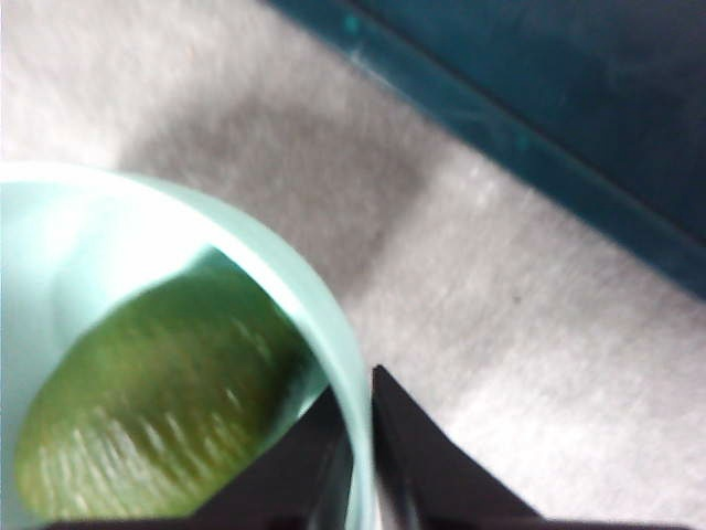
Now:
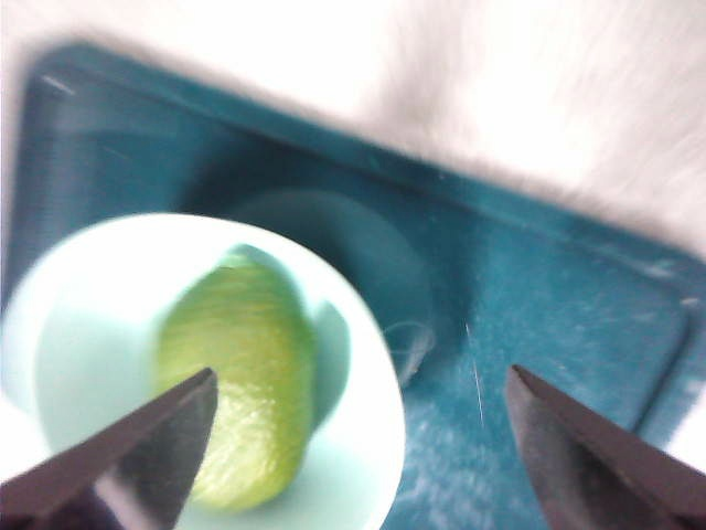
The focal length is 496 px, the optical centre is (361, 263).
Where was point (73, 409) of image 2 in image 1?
out of view
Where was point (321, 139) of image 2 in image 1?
out of view
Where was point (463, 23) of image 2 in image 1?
out of view
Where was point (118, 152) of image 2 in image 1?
out of view
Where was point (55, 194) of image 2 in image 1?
out of view
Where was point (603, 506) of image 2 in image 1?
on the gripper
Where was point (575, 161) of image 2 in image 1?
out of view
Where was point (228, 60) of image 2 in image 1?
out of view
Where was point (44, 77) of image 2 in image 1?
out of view
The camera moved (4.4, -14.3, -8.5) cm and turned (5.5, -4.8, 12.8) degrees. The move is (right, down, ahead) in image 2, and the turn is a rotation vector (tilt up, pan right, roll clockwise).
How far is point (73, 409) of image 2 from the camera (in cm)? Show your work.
In image 1: out of view, so can't triangulate
Depth ~ 15.8 cm
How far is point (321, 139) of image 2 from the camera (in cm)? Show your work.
In image 1: out of view, so can't triangulate
Depth ~ 16.9 cm
